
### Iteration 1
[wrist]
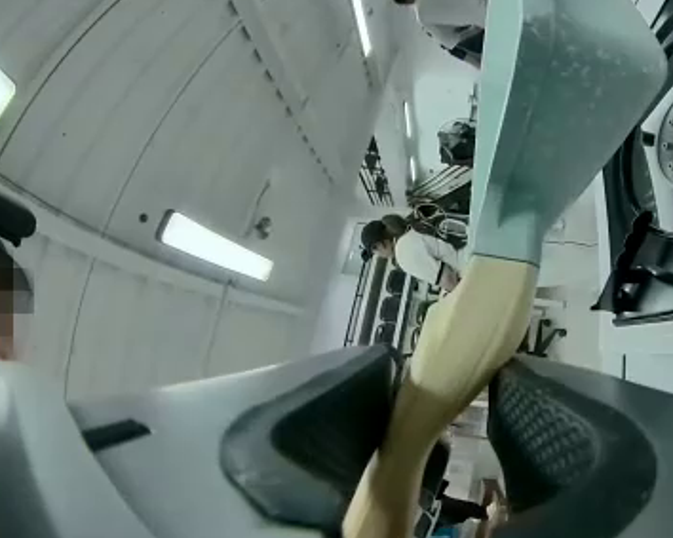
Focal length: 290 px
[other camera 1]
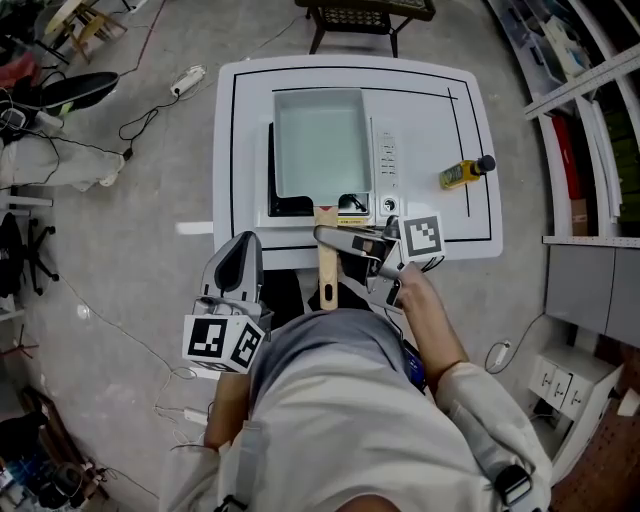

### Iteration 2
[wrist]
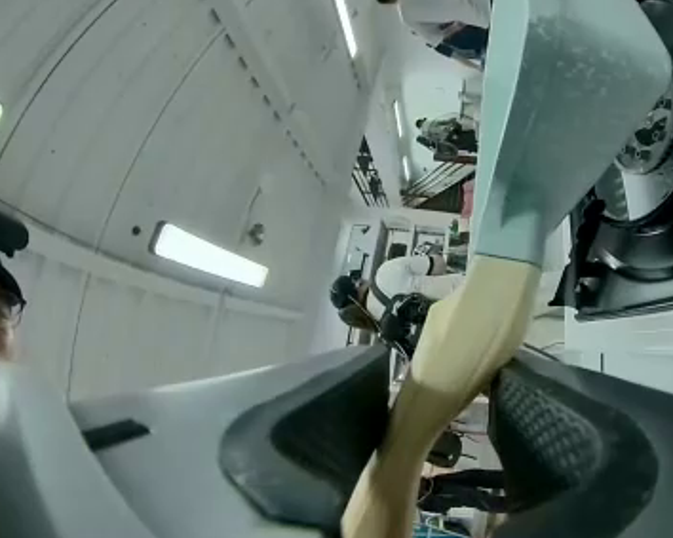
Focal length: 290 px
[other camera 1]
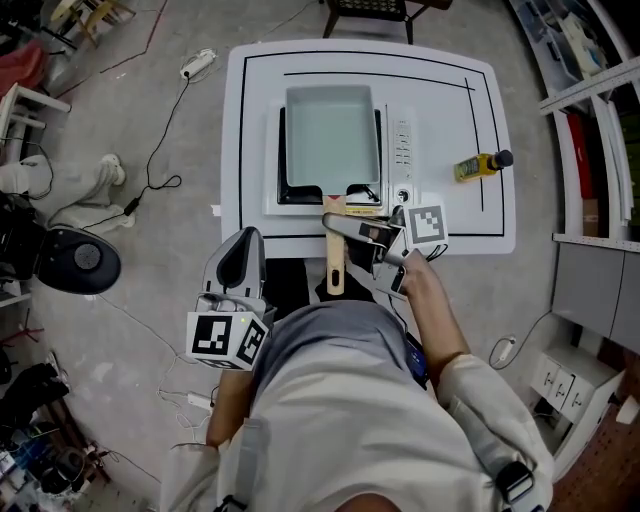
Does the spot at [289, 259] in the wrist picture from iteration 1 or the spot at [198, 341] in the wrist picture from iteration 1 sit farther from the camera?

spot at [289, 259] in the wrist picture from iteration 1

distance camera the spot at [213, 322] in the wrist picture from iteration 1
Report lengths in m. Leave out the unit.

2.76

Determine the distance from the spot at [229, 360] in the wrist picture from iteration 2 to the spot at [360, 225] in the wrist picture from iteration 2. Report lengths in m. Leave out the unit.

2.43

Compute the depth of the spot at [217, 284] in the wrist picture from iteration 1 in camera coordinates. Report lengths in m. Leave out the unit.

2.45

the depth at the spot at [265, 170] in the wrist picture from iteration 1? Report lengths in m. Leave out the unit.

2.95

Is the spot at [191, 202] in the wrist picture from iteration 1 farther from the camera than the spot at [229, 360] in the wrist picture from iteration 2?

no

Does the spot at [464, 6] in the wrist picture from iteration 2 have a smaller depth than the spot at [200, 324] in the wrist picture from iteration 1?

yes

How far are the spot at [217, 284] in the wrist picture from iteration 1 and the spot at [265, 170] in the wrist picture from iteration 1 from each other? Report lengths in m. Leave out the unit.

1.24

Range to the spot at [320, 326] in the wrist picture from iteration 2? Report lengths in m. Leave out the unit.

4.38

